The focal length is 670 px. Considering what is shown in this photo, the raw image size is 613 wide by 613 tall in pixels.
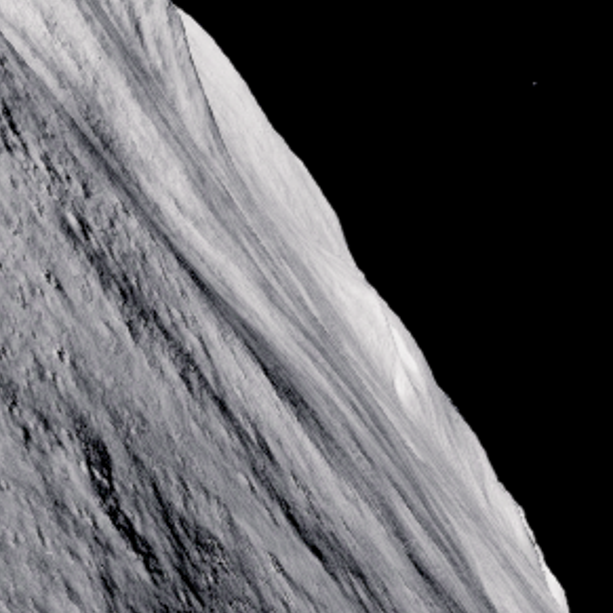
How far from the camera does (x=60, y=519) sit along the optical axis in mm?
13208

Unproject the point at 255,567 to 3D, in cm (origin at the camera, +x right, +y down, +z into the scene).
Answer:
(-168, 860, 2101)

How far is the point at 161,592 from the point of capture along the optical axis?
14.4m

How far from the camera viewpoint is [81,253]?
27.6 m

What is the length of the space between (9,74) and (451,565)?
6672 centimetres

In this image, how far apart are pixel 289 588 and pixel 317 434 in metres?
29.0

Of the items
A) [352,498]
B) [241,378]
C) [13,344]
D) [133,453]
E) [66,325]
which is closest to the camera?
[13,344]

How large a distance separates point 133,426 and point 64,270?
737 cm

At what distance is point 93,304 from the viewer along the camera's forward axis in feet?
81.6

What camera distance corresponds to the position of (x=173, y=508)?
61.4ft

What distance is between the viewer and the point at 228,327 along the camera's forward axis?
47742 millimetres

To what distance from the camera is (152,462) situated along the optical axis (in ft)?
64.6

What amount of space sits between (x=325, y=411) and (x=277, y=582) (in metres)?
48.4

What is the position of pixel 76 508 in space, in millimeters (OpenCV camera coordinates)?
(-5100, 4484, 14057)

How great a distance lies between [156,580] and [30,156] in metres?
22.2

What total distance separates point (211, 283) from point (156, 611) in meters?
66.5

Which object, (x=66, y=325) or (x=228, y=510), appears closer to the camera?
(x=66, y=325)

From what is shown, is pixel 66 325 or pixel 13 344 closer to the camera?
pixel 13 344

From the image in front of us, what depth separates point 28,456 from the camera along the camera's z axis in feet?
45.8

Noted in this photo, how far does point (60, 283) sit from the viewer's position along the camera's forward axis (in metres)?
23.2

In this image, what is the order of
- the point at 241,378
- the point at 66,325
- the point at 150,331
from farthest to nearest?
1. the point at 241,378
2. the point at 150,331
3. the point at 66,325

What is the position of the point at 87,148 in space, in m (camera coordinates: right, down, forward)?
(-14.35, -9.95, 44.63)

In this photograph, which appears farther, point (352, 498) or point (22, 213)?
point (352, 498)
